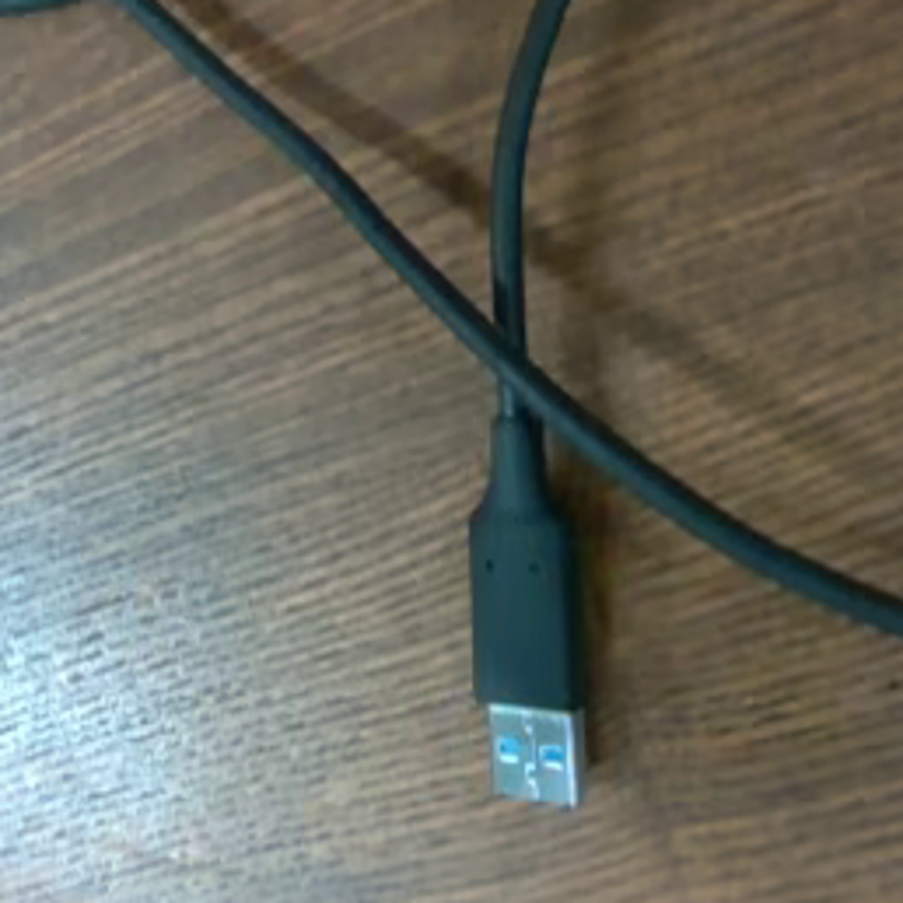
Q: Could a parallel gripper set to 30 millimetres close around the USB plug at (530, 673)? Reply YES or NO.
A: YES
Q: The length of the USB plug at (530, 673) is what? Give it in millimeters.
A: The actual length of the USB plug at (530, 673) is close to 49 millimetres.
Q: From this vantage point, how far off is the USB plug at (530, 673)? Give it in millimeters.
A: The range from the camera to the USB plug at (530, 673) is 143 millimetres.
